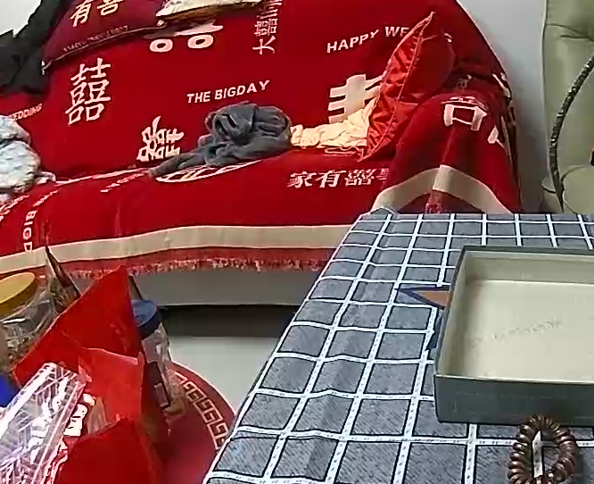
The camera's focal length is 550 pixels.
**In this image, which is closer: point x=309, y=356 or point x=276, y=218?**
Point x=309, y=356.

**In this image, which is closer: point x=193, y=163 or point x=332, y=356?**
Point x=332, y=356.

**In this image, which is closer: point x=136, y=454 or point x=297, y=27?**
Point x=136, y=454.

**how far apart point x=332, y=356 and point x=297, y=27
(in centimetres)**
161.7 cm.

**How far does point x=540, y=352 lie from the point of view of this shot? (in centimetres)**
36.7 cm.

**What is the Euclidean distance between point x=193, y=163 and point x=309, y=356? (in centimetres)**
127.9 cm.

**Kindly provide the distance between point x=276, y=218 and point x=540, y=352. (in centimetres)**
98.2 cm.

